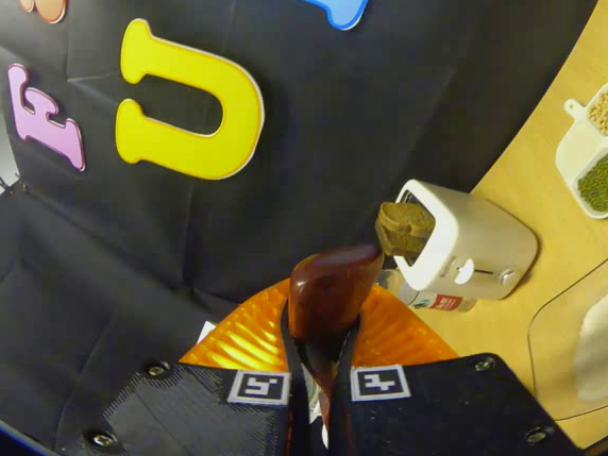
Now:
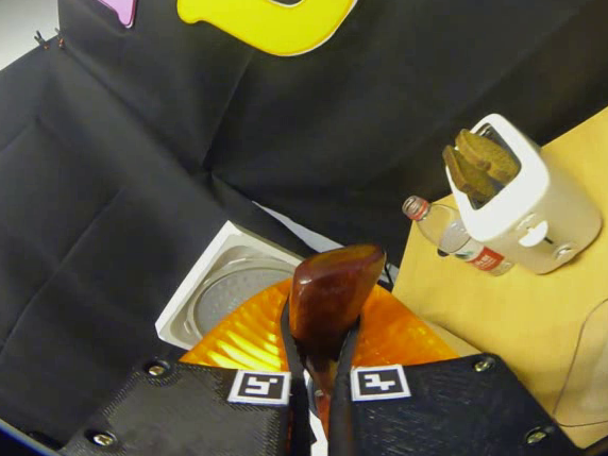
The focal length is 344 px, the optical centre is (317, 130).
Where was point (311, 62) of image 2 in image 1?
[244, 177]
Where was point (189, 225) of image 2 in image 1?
[185, 331]
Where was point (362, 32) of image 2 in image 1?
[277, 143]
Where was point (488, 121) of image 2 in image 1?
[407, 188]
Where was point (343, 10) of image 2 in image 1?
[255, 131]
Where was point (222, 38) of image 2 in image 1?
[163, 172]
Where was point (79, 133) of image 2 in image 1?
[62, 269]
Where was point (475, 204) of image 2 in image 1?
[409, 262]
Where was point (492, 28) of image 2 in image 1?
[382, 108]
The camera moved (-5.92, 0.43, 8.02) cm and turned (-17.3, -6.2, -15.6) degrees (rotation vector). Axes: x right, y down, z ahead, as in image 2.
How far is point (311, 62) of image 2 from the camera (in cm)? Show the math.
In image 1: (244, 177)
Lens distortion: too large to triangulate
Estimated depth ≈ 60.4 cm
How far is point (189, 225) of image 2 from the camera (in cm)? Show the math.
In image 1: (185, 331)
Lens distortion: too large to triangulate
Estimated depth ≈ 94.0 cm
